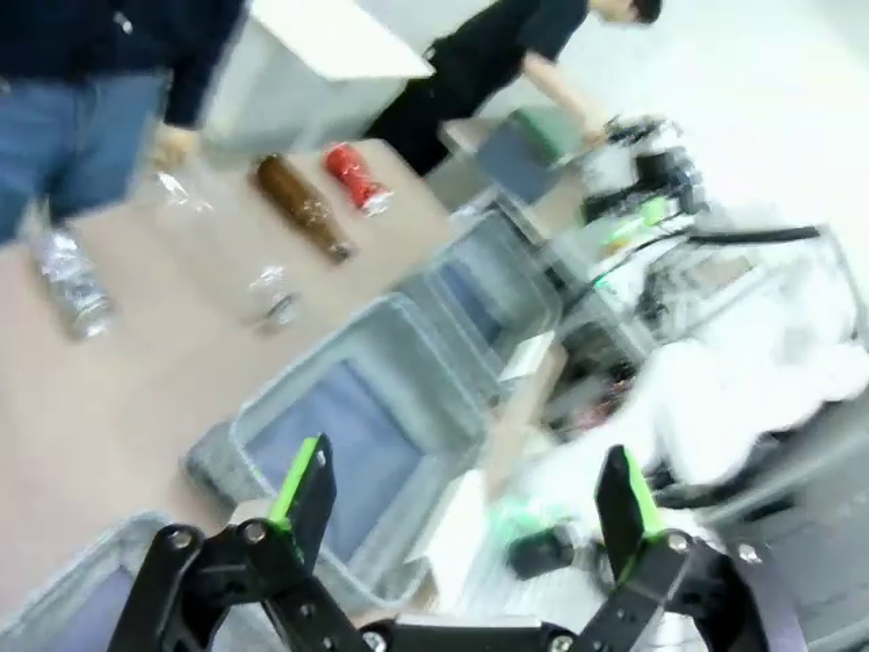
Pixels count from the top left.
teleop here, will the brown bottle fit between the pads at 98 mm open? Yes.
Estimate how far from the lens the brown bottle is. (in mm) No need to be exact. 677
What's the depth of the red can in this frame in mm? No need to be exact. 822
